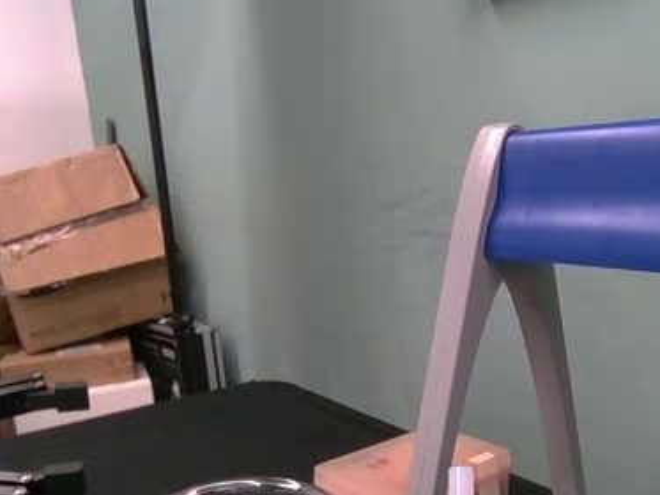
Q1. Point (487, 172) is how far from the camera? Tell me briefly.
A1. I'd estimate 36 centimeters.

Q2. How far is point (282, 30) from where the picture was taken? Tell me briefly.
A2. About 137 centimeters from the camera.

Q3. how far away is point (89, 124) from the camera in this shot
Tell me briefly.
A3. Estimated at 269 centimeters.

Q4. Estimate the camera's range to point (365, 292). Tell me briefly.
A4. 124 centimeters, roughly.

